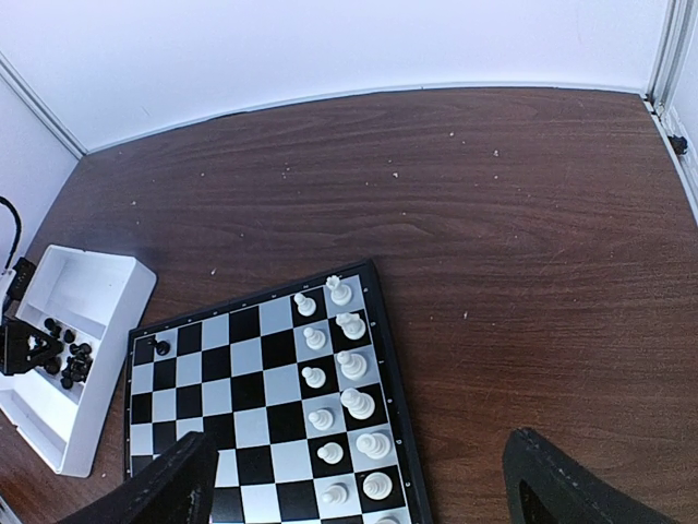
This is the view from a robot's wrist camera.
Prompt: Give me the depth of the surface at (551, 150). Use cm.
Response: 35.3

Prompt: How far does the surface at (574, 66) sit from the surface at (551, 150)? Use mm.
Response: 163

